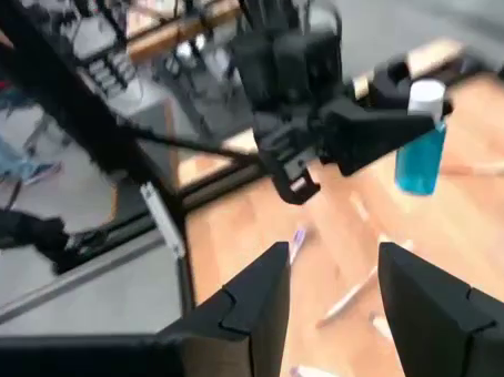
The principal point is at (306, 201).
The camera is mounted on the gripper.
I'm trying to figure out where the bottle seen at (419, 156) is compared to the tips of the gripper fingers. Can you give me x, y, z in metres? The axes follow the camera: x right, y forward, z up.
(0.076, 0.163, 0.049)
